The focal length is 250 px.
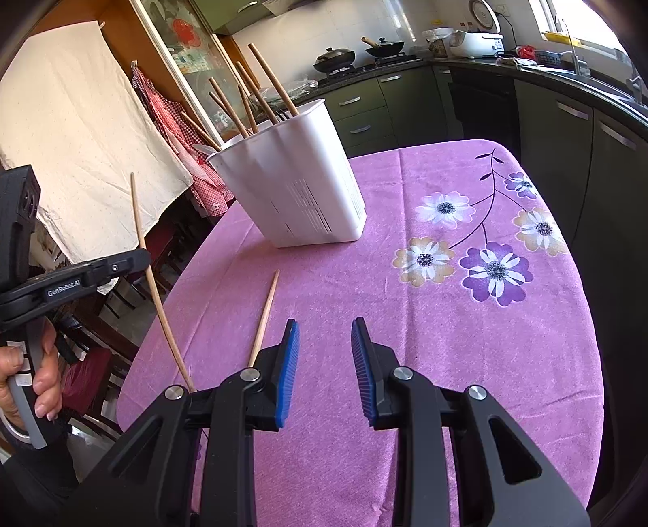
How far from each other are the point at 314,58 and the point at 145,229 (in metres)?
1.812

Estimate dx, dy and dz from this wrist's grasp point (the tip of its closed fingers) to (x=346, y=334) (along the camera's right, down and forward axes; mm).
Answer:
(21, 22, 84)

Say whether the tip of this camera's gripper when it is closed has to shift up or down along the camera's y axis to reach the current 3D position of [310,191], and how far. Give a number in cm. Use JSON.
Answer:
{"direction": "up", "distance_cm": 11.4}

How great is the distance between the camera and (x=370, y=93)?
4.367ft

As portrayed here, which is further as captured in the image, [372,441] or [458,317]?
[458,317]

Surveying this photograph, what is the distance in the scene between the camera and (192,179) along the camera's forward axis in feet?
3.605

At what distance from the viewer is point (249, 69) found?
1.561m

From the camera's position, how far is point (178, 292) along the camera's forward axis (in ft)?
1.302

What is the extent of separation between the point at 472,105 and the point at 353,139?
0.881m

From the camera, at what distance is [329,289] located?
0.258 metres

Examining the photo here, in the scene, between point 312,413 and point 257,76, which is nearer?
point 312,413

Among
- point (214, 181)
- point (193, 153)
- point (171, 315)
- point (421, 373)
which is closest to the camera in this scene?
point (421, 373)

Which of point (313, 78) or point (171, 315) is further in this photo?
point (313, 78)

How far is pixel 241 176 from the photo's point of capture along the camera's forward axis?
0.834 feet

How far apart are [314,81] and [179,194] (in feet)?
3.968

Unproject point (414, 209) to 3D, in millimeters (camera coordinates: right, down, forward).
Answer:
(113, -71, 287)

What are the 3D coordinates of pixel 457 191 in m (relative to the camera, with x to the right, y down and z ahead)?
(0.174, -0.098, 0.277)

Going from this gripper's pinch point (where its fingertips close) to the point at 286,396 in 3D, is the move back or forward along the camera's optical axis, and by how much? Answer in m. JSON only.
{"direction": "back", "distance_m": 0.051}

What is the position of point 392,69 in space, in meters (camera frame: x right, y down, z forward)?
(0.453, -1.279, 1.187)

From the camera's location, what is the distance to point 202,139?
41.86 inches

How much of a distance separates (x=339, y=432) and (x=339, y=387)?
0.038 metres

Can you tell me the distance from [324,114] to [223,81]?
1.621 metres

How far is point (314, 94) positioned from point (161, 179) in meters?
1.088

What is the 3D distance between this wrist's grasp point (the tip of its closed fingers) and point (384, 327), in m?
0.091

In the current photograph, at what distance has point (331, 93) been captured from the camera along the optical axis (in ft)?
4.412

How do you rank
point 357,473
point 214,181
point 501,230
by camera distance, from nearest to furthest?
point 357,473, point 501,230, point 214,181

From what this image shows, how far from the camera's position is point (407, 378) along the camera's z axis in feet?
0.242
